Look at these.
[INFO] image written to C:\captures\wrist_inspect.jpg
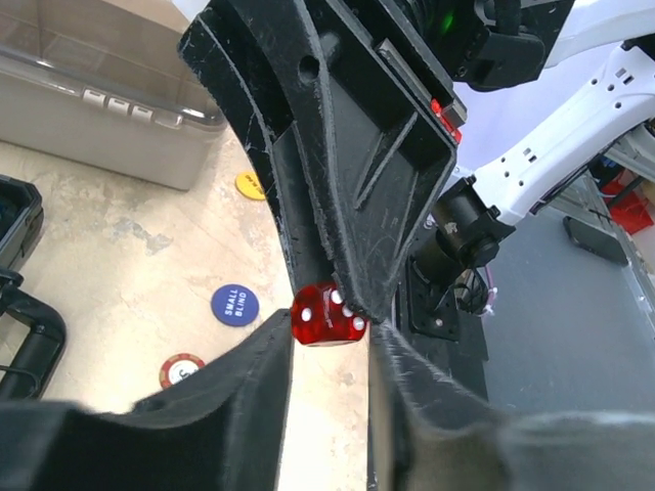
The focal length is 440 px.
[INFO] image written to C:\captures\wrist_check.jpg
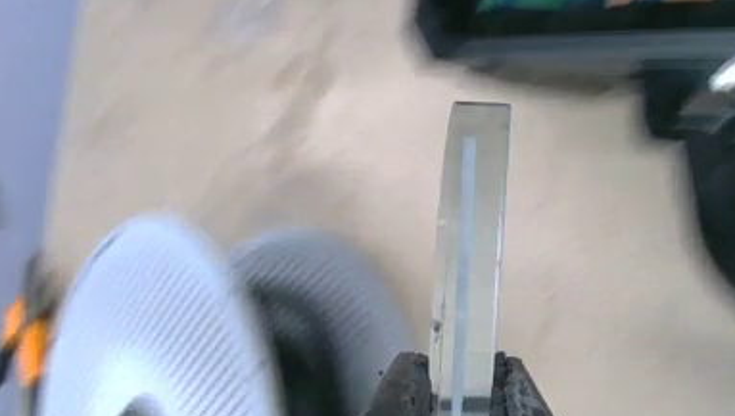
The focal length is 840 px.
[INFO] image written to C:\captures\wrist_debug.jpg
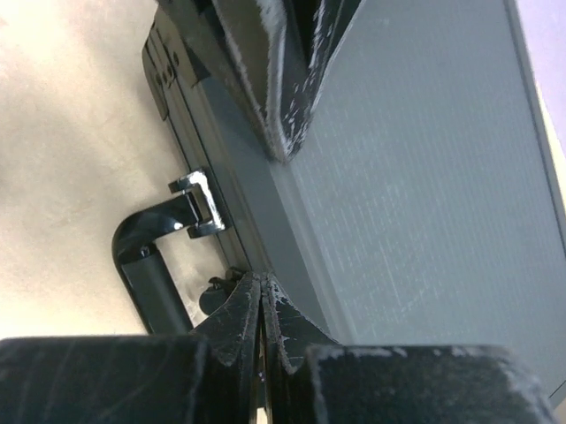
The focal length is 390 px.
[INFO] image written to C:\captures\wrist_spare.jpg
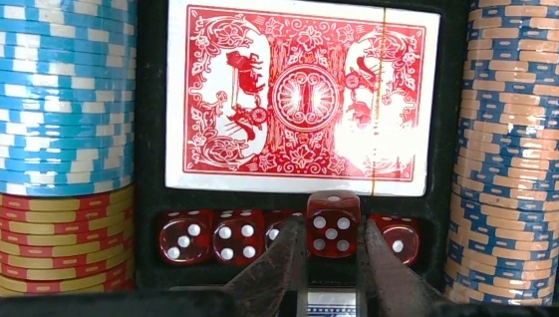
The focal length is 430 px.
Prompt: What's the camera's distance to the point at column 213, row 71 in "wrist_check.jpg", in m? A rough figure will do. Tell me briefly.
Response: I'd say 0.45 m.

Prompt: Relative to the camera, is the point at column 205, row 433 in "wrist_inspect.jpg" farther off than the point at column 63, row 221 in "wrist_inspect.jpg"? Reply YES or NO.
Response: NO

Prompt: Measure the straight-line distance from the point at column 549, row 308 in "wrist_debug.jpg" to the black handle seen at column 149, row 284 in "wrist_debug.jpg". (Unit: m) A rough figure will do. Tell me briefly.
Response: ~0.25 m

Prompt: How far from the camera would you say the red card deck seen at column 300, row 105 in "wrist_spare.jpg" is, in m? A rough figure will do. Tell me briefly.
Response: About 0.15 m.

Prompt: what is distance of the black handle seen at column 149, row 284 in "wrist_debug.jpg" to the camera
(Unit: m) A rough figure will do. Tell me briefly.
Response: Somewhere near 0.22 m.

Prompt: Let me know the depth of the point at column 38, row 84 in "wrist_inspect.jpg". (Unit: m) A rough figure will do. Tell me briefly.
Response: I'd say 0.39 m.

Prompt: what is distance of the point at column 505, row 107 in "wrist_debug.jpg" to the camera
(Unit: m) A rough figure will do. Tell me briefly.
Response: Approximately 0.23 m.

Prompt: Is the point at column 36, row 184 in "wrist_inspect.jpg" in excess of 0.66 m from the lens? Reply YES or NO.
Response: NO

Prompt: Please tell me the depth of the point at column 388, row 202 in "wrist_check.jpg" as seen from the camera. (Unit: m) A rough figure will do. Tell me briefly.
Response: Somewhere near 0.33 m.

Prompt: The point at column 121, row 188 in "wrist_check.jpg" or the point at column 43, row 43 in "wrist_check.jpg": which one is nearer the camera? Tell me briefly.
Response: the point at column 121, row 188 in "wrist_check.jpg"

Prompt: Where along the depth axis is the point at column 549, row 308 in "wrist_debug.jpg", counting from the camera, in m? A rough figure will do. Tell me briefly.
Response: 0.25 m, roughly.

